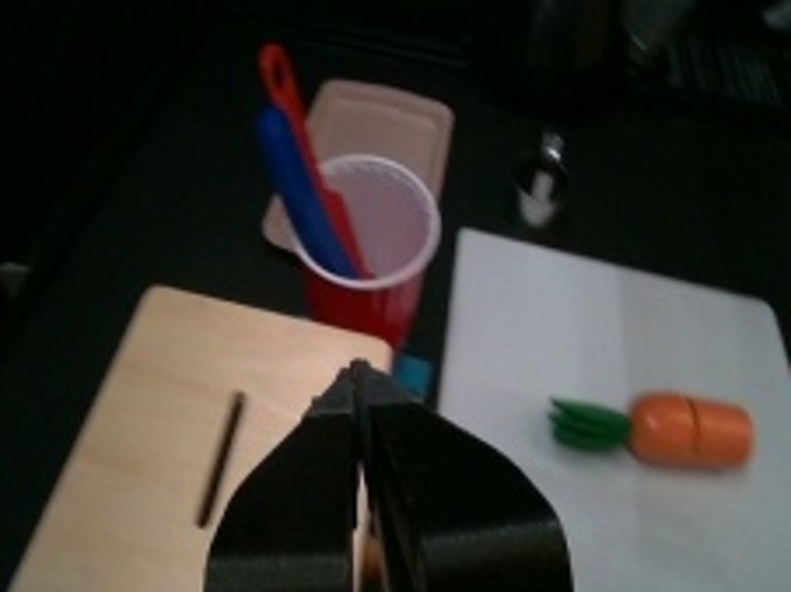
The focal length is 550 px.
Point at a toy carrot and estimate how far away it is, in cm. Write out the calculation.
Pixel: (663, 429)
Endpoints: (553, 421), (755, 434)
Size in pixels = √((755 - 553)² + (434 - 421)²) = 202 px
Actual size ≈ 12.6 cm
Distance from the camera = focal length · actual size / size in pixels = 550 · 12.6 / 202 = 34.3 cm
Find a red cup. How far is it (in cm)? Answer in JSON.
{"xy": [393, 218], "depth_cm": 41.0}
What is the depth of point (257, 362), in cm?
29.5
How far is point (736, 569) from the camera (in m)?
0.344
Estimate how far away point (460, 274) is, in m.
0.475
